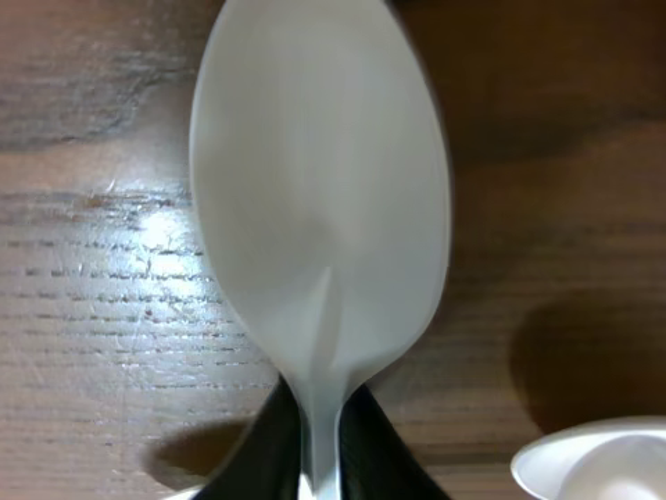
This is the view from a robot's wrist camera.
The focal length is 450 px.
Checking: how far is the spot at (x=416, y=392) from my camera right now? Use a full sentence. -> The spot at (x=416, y=392) sits 3.8 inches from the camera.
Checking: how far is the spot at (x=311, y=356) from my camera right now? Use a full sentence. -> The spot at (x=311, y=356) sits 3.2 inches from the camera.
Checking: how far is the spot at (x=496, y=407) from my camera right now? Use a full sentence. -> The spot at (x=496, y=407) sits 3.9 inches from the camera.
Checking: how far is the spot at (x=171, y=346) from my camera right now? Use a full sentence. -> The spot at (x=171, y=346) sits 3.5 inches from the camera.
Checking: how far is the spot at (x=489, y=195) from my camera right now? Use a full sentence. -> The spot at (x=489, y=195) sits 2.9 inches from the camera.
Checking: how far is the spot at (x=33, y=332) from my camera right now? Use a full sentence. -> The spot at (x=33, y=332) sits 3.4 inches from the camera.
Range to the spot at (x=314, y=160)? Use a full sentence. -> From where the picture was taken, the spot at (x=314, y=160) is about 2.7 inches away.
